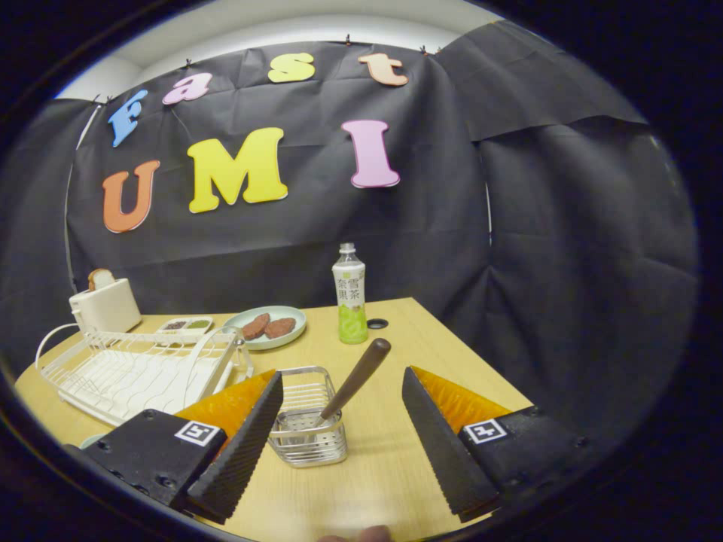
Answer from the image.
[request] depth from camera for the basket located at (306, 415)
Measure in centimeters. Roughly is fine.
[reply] 22
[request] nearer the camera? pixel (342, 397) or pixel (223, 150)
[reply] pixel (342, 397)
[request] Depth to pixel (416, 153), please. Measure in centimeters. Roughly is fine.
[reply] 73
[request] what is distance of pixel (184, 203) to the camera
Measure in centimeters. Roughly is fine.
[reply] 61
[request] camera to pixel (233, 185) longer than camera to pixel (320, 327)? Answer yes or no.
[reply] Yes.
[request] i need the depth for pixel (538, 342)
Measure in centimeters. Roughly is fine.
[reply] 60
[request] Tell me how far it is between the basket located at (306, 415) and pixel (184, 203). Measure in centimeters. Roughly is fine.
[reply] 78
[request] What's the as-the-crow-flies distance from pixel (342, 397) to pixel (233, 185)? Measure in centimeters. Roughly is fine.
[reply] 75
